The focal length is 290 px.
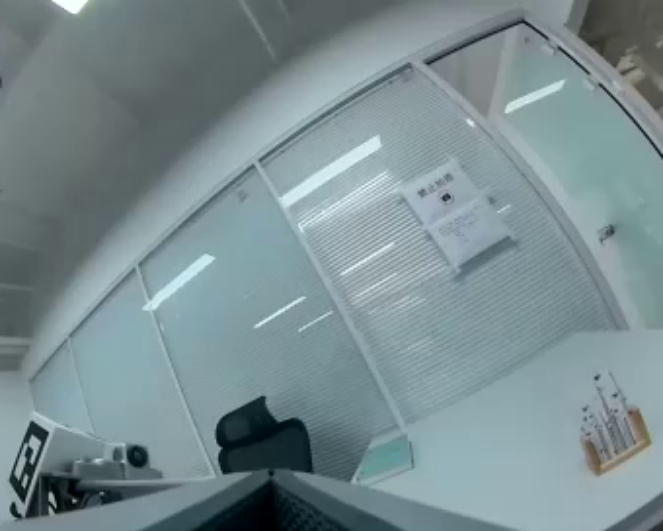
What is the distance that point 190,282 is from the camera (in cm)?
171.5

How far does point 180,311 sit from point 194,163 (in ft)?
3.505

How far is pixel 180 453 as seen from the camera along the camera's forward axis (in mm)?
1422

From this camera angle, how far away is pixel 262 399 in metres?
1.193

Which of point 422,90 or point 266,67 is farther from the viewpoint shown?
point 266,67

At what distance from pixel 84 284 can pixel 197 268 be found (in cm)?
134.0

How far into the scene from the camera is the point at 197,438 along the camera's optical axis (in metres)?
1.425

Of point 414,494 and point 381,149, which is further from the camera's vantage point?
point 381,149

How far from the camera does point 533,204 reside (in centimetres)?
133.0

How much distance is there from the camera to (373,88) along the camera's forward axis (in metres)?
1.717

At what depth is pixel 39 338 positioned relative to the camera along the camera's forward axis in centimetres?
211.9

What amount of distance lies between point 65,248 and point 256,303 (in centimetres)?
233.4

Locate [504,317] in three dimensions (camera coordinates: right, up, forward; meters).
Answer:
(0.770, -0.200, 1.235)

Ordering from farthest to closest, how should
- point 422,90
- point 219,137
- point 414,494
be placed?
point 219,137 → point 422,90 → point 414,494

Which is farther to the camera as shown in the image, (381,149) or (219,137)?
(219,137)

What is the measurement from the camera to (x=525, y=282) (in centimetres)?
125.2

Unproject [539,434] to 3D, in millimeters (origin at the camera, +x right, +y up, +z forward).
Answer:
(487, -348, 540)

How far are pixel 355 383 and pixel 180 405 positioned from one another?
3.636 feet

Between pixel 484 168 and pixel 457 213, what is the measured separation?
0.957 ft

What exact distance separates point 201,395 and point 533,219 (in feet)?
6.485

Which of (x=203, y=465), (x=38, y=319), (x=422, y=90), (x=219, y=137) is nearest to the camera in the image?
(x=203, y=465)

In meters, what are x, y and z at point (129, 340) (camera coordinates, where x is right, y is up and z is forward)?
(-1.441, -0.493, 1.747)

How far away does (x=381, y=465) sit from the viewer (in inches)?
30.80
